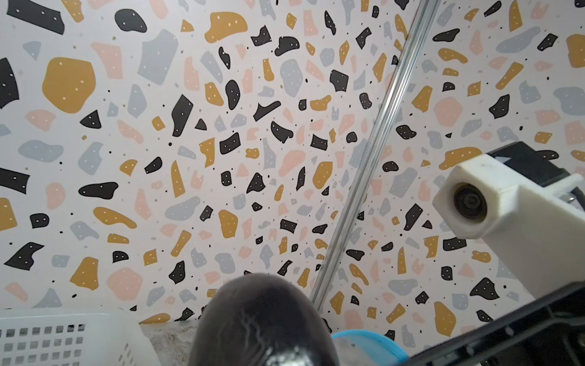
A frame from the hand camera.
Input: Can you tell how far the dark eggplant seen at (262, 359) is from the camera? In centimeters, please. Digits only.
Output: 6.1
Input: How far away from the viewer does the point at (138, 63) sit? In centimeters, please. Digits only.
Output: 42.0
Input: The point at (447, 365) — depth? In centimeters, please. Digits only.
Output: 10.8
